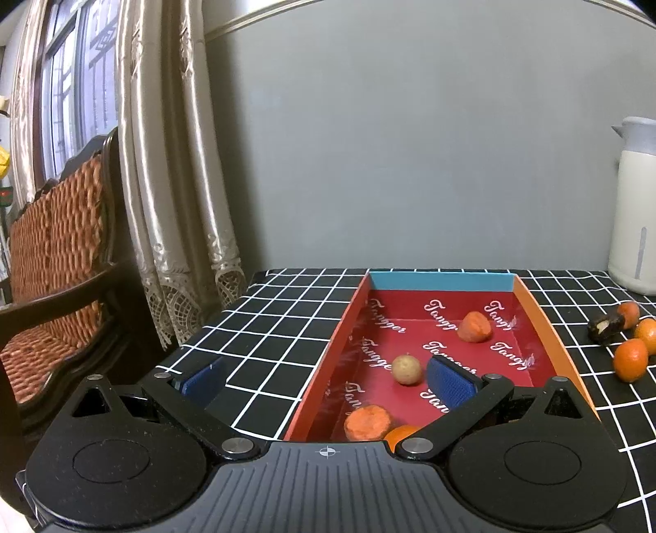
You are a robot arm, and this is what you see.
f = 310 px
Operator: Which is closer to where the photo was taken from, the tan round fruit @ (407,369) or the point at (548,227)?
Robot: the tan round fruit @ (407,369)
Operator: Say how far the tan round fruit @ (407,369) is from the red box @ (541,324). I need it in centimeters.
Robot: 11.8 cm
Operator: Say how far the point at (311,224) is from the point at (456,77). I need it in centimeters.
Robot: 37.5 cm
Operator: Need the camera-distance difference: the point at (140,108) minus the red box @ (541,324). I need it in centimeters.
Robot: 20.8 cm
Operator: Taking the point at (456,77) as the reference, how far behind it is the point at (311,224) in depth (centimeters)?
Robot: 18.7 cm
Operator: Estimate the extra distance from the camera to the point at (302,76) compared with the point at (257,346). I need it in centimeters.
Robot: 14.1 cm
